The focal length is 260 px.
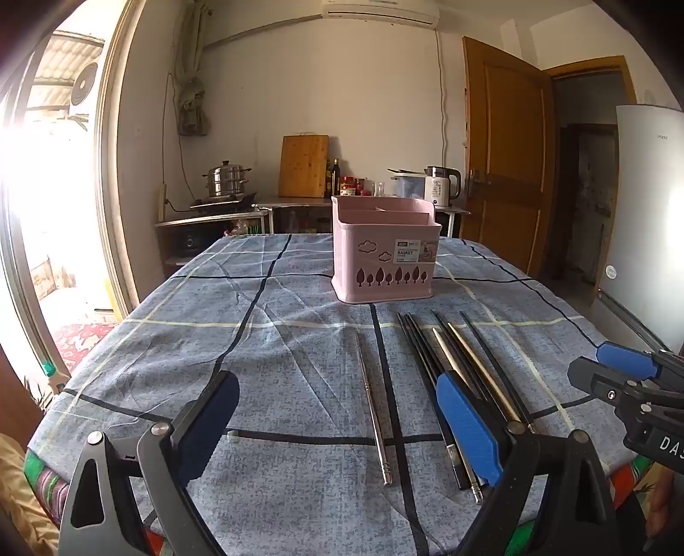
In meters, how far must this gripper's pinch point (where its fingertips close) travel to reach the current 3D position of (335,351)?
0.139

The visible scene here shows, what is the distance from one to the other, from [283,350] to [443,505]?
0.680 ft

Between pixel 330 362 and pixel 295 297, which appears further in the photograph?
pixel 295 297

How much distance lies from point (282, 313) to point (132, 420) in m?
0.223

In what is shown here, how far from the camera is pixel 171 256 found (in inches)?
56.51

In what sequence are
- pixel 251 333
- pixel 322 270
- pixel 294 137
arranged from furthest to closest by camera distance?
pixel 294 137 > pixel 322 270 > pixel 251 333

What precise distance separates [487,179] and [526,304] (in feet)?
4.409

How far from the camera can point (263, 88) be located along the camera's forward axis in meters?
1.326

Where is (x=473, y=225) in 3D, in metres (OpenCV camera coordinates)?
(0.837, -0.460, 1.443)

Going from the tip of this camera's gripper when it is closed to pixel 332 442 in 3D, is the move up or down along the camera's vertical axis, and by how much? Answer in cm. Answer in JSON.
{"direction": "down", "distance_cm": 6.9}

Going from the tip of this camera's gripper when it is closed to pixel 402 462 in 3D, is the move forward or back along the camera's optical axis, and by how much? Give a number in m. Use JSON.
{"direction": "forward", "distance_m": 0.024}

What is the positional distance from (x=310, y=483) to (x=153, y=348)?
0.237 metres

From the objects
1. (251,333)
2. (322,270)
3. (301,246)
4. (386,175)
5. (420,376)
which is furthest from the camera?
(386,175)

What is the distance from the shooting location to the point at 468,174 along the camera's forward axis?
130.6 centimetres

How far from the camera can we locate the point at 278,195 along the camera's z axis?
166.7 centimetres

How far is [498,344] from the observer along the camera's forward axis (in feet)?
0.888

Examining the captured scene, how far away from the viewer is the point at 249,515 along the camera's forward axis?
0.372 feet

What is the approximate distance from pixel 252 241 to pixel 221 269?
0.207 meters

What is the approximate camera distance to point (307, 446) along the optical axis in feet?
0.547

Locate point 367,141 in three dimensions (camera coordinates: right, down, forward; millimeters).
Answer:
(190, -1058, 1533)

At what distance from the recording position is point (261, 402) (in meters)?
0.202

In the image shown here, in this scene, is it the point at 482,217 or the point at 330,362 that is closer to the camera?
the point at 330,362

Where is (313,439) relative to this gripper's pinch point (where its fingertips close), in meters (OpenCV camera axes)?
(-0.018, 0.067, 0.043)

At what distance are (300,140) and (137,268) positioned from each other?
4.204ft

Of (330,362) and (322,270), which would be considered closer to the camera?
(330,362)

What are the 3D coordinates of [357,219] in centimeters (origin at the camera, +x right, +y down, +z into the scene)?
(2.6, -11.3, 36.0)

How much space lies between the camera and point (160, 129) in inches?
41.64
